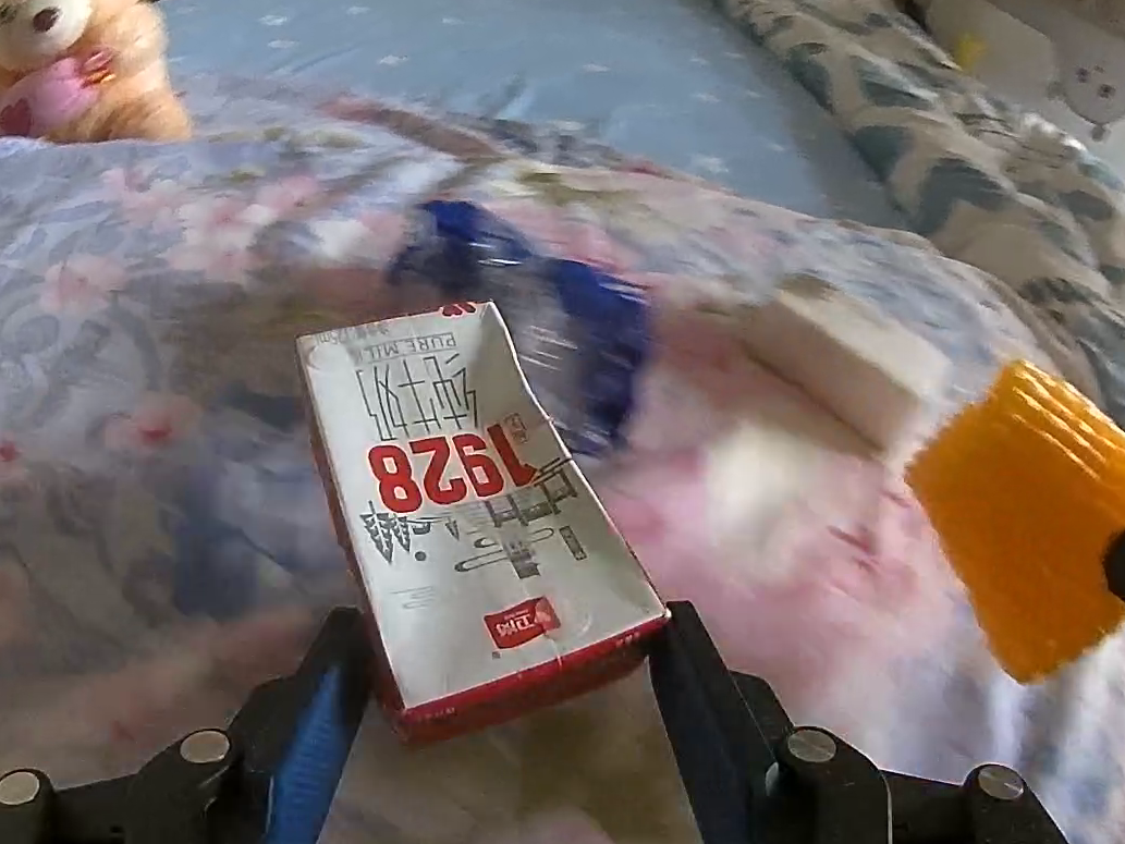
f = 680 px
Working left-to-right across the frame, which of the teddy bear and the blue wrapper gets handled last, the blue wrapper or the teddy bear?

The blue wrapper.

Answer true or false: the teddy bear is to the left of the blue wrapper.

True.

